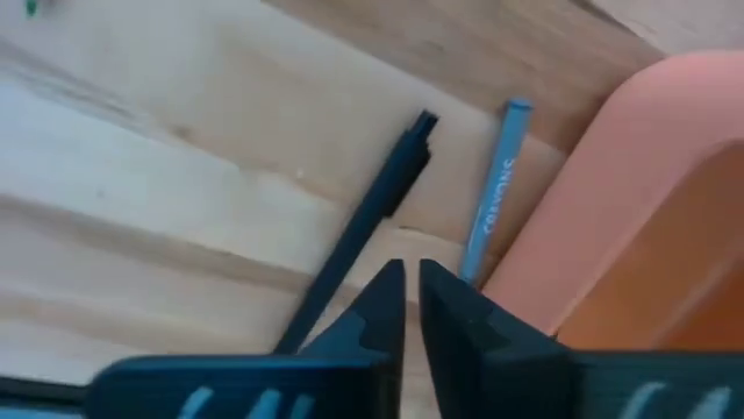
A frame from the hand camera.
To line the gripper up with the bin at (x=635, y=199) in its own frame, it must move 2.1 centimeters up.
For alignment with the bin at (x=635, y=199), the direction of travel is right.
Seen from the wrist camera, the pen at (x=362, y=227) is offset from the fingertips by 1.7 centimeters left.
Measured at the fingertips, my distance to the crayon at (x=494, y=215) is 6.4 centimeters.
